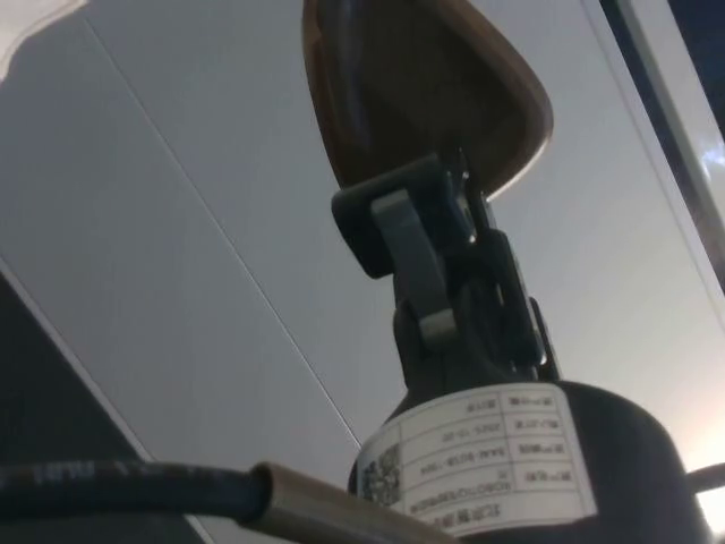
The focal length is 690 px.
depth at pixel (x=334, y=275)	1.48 meters
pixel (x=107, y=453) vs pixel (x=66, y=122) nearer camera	Pixel (x=66, y=122)
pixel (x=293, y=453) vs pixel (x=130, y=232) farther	Pixel (x=293, y=453)
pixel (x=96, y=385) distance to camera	1.53 meters
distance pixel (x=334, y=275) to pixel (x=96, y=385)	0.58 meters
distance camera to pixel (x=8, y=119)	1.31 meters
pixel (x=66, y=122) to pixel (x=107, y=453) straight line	0.74 meters
